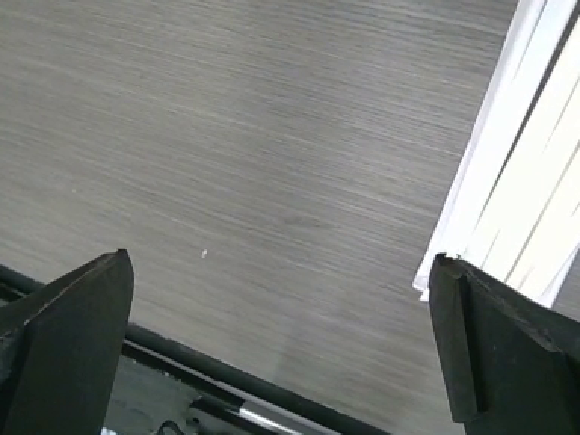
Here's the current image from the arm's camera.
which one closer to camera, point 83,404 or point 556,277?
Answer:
Point 83,404
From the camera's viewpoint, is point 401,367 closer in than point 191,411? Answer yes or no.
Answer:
Yes
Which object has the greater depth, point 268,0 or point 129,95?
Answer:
Point 129,95
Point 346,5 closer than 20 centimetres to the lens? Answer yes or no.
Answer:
No
